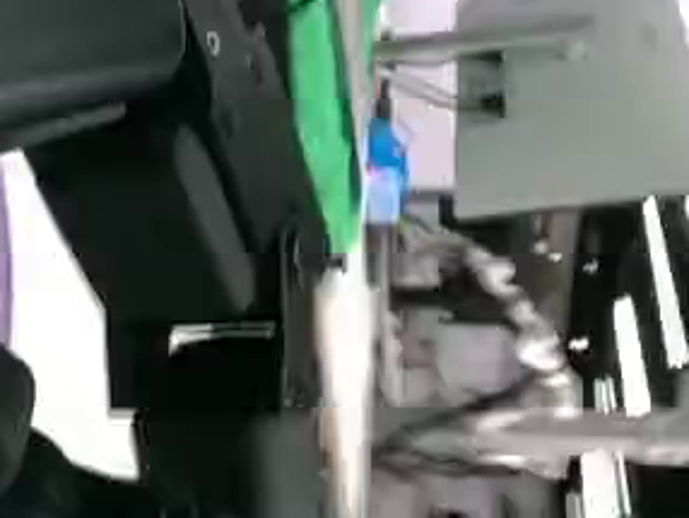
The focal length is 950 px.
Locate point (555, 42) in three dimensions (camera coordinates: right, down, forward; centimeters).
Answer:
(31.4, -32.8, 153.5)

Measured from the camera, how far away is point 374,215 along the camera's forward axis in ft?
4.577

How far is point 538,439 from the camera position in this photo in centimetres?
263.6

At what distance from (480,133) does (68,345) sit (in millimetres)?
1068

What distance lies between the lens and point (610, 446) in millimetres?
2628

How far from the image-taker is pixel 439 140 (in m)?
2.220

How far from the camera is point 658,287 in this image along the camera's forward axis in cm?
505.1

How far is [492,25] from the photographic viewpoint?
1644 mm

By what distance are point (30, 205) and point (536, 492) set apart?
17.116ft

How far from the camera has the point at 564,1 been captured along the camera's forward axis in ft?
5.373

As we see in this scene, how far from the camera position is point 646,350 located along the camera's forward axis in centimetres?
520.6

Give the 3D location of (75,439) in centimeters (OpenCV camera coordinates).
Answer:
(-15.4, 10.4, 52.6)

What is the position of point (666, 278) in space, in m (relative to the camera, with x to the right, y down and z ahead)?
(1.589, 0.109, 5.042)

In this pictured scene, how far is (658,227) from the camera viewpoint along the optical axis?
5112mm
